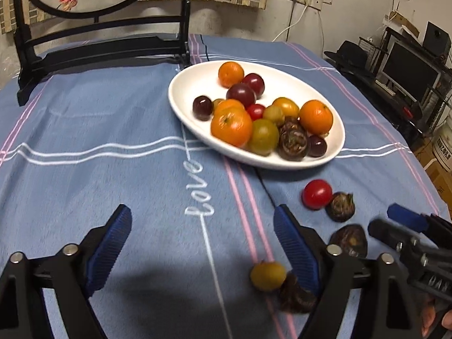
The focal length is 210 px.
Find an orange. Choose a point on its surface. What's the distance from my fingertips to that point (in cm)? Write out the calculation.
Where the fingertips would meet: at (201, 206), depth ≈ 13.1 cm
Orange: at (232, 123), depth ≈ 19.4 cm
Forward = object depth - fingertip depth = 19.4 - 13.1 = 6.3 cm
Right of the fingertips ≈ 2.9 cm
Down from the fingertips ≈ -6.2 cm
Total distance = √(forward² + right² + down²) = √(6.3² + 2.9² + (-6.2)²) = 9.3 cm
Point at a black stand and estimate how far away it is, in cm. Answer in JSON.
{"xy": [36, 68], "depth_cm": 30.7}
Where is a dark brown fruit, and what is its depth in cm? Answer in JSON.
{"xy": [341, 209], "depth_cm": 17.3}
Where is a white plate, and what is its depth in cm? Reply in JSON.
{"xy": [198, 80], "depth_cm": 31.7}
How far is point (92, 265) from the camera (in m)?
0.065
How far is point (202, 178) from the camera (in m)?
0.207
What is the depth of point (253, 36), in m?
1.010
